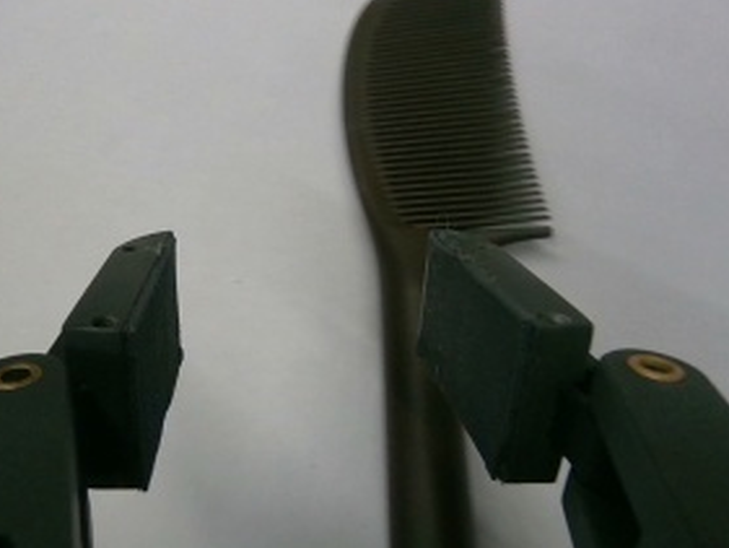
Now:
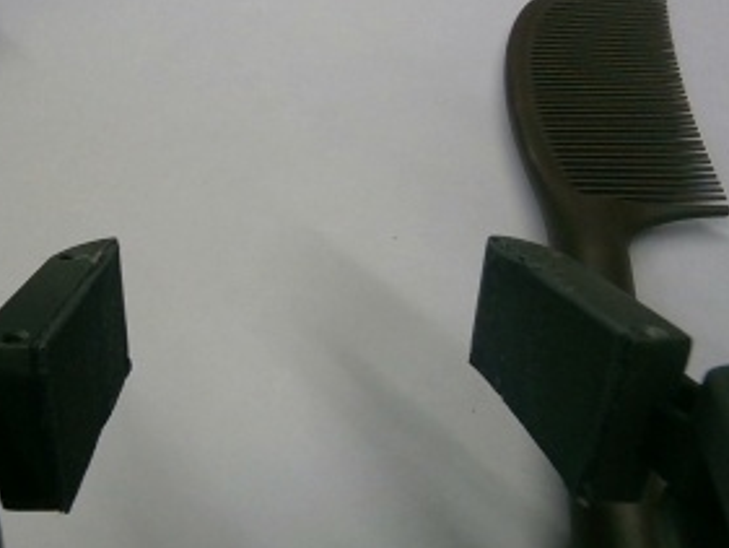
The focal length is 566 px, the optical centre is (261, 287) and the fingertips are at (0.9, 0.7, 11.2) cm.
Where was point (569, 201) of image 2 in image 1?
[396, 236]
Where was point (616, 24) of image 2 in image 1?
[449, 22]
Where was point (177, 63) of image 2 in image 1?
[30, 97]
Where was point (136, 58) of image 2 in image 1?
out of view
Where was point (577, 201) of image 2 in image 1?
[403, 236]
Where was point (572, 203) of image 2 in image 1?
[398, 239]
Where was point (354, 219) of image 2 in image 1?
[200, 264]
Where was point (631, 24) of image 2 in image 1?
[465, 20]
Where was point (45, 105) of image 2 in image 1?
out of view
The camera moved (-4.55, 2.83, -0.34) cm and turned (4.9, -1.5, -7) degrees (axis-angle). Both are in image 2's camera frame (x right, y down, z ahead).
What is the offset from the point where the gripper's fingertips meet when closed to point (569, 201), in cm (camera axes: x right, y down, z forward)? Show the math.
Same point in image 1: (396, 236)
Lens distortion: small
Without the rotation = (396, 236) rotated by (-4.9, 1.5, 7) degrees = (414, 302)
Shift in x = 414 − 569 = -155 px
Pixels from centre = 414 − 261 = 153 px
Depth = (focal length × move right − pixels from centre × move ahead) / shift = (566 × (-4.55) − 153 × (-0.34)) / (-155) = (-2575.3 − (-52.02)) / (-155) = -2523.28 / (-155) = 16.3 cm
Right of the camera = (x − centre x) × depth / focal length = (569 − 261) × 16.3 / 566 = 8.9 cm
Down from the camera = (y − centre y) × depth / focal length = (201 − 287) × 16.3 / 566 = -2.5 cm
Offset = (right, down, depth) − fingertips = (8.9, -2.5, 16.3) − (0.9, 0.7, 11.2) = (8.0, -3.2, 5.1) cm
Between the fingers? no
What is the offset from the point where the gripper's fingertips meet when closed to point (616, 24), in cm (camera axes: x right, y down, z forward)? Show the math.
Same point in image 1: (449, 22)
Lens distortion: small
Without the rotation = (449, 22) rotated by (-4.9, 1.5, 7) degrees = (486, 101)
Shift in x = 486 − 616 = -130 px
Pixels from centre = 486 − 261 = 225 px
Depth = (focal length × move right − pixels from centre × move ahead) / shift = (566 × (-4.55) − 225 × (-0.34)) / (-130) = (-2575.3 − (-76.5)) / (-130) = -2498.8 / (-130) = 19.2 cm
Right of the camera ≈ 12.2 cm
Down from the camera ≈ -9.0 cm
Offset = (right, down, depth) − fingertips = (12.2, -9.0, 19.2) − (0.9, 0.7, 11.2) = (11.3, -9.7, 8.0) cm
Between the fingers? no
